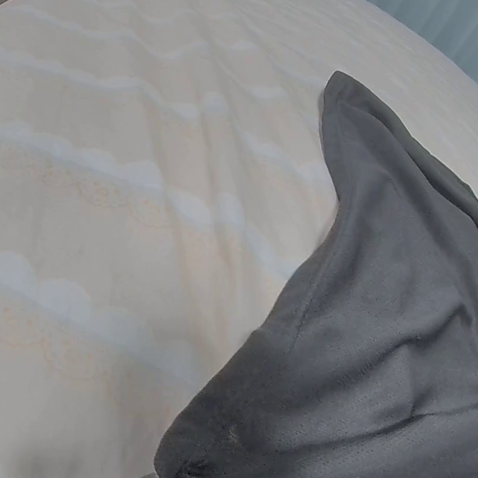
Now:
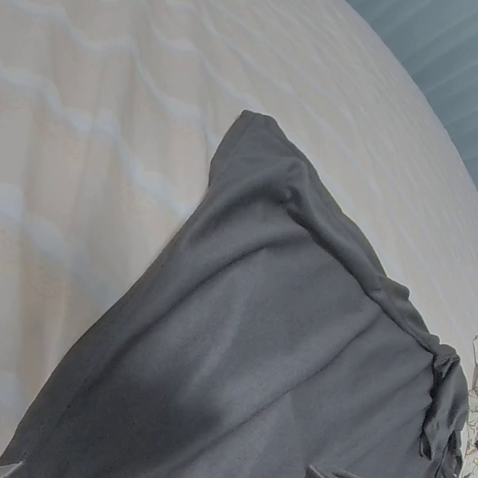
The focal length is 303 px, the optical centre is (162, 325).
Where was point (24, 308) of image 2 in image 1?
[185, 271]
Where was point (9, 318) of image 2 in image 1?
[171, 281]
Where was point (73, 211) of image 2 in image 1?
[209, 180]
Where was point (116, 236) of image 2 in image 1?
[255, 197]
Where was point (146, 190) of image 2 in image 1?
[267, 159]
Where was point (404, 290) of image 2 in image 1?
out of view
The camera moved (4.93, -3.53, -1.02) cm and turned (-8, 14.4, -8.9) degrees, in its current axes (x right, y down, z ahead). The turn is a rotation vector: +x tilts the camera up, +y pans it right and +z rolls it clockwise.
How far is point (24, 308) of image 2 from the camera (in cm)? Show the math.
Match in image 1: (185, 271)
Lens distortion: too large to triangulate
Estimated depth ≈ 13.9 cm
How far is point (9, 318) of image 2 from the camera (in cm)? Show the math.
Match in image 1: (171, 281)
Lens distortion: too large to triangulate
Estimated depth ≈ 13.5 cm
